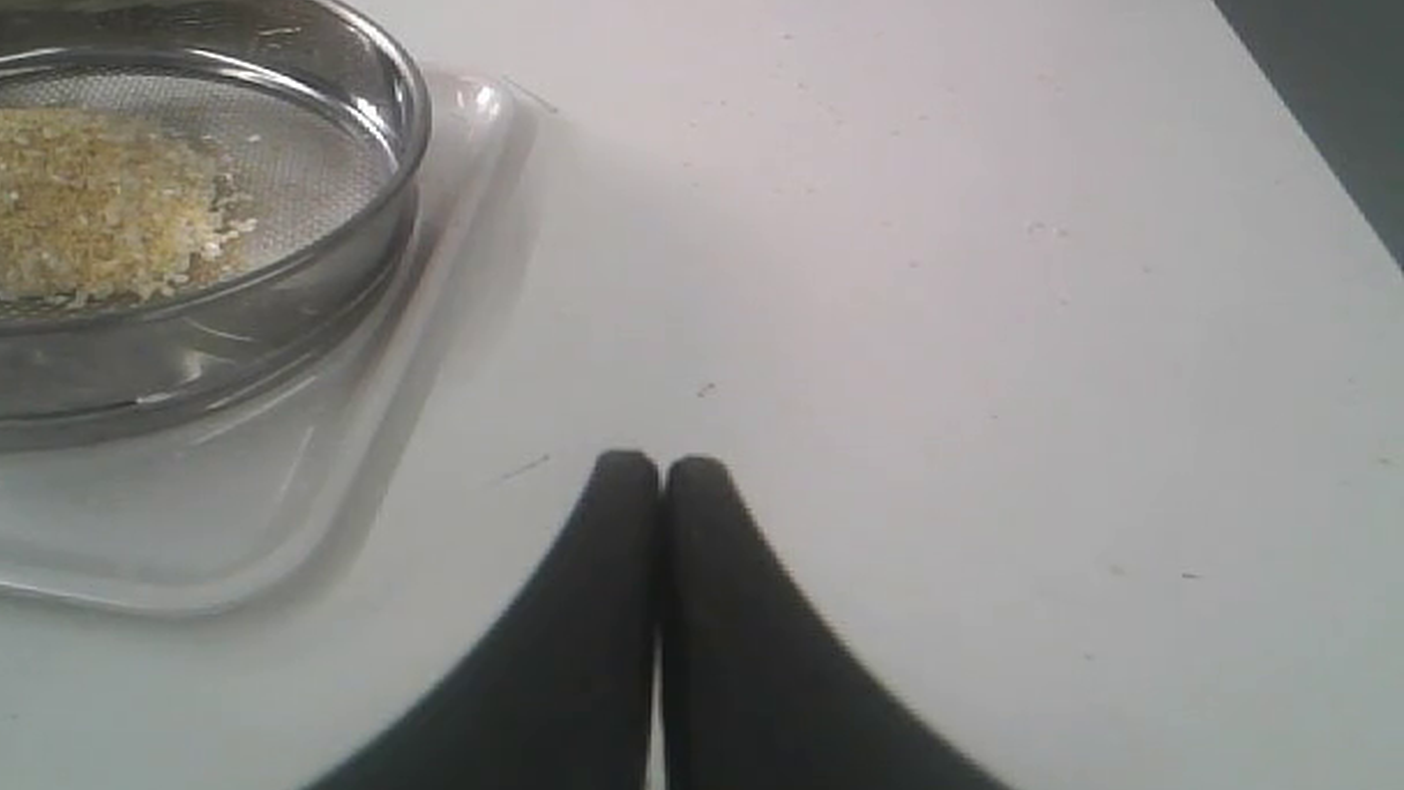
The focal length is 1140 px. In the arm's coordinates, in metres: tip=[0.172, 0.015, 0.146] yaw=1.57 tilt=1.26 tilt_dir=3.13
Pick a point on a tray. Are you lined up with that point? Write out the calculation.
Tray: pixel (185, 518)
Where the gripper would land if lowered vertically: below the image
Error right in the image: about -0.115 m
Error up in the image: about 0.114 m
Image right, in the arm's axes = (cos(yaw), sin(yaw)) = (cos(1.57), sin(1.57)) = (0.001, 1.000)
Image up, in the arm's axes = (-sin(yaw), cos(yaw)) = (-1.000, 0.001)
Move = error right * image right + error up * image up = -0.115 * (0.001, 1.000) + 0.114 * (-1.000, 0.001) = (-0.114, -0.115) m
New position = tip + move = (0.172, 0.015) + (-0.114, -0.115) = (0.058, -0.100) m
Distance to move = sqrt((-0.114)^2 + (-0.115)^2) = 0.162 m
Lined up (within 0.02 m)? 0.162 >= 0.02, so no
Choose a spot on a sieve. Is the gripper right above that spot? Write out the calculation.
Sieve: pixel (227, 56)
Where the gripper would land if lowered vertically: below the image
Error right in the image: about -0.155 m
Error up in the image: about 0.307 m
Image right, in the arm's axes = (cos(yaw), sin(yaw)) = (cos(1.57), sin(1.57)) = (0.001, 1.000)
Image up, in the arm's axes = (-sin(yaw), cos(yaw)) = (-1.000, 0.001)
Move = error right * image right + error up * image up = -0.155 * (0.001, 1.000) + 0.307 * (-1.000, 0.001) = (-0.307, -0.155) m
New position = tip + move = (0.172, 0.015) + (-0.307, -0.155) = (-0.135, -0.140) m
Distance to move = sqrt((-0.307)^2 + (-0.155)^2) = 0.344 m
Lined up (within 0.02 m)? 0.344 >= 0.02, so no
